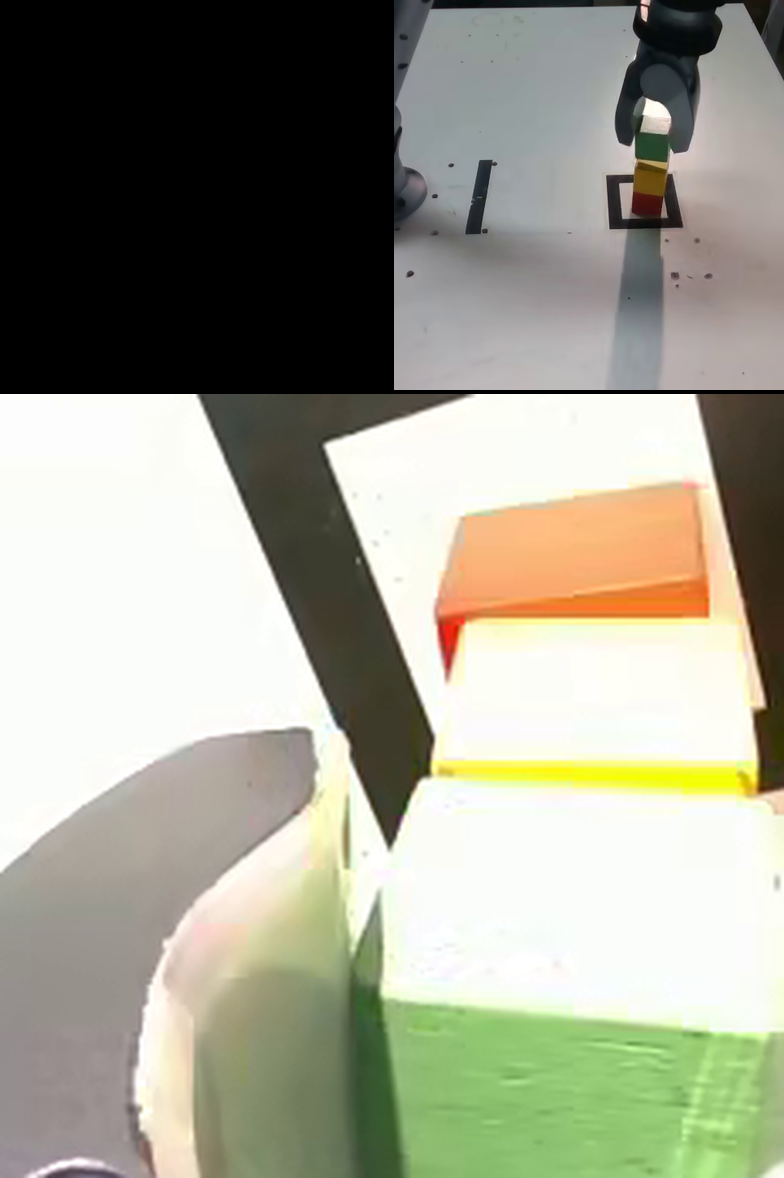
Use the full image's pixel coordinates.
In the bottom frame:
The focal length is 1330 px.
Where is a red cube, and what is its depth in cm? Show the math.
Location: (578, 555)
Opposite edges: (439, 596), (702, 546)
Size in pixels = √((702 - 439)² + (596 - 546)²) = 268 px
Actual size ≈ 4.0 cm
Distance = focal length · actual size / size in pixels = 1330 · 4.0 / 268 = 19.9 cm
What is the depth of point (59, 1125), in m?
0.077
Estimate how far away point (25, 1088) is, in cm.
8.0
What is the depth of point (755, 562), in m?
0.228
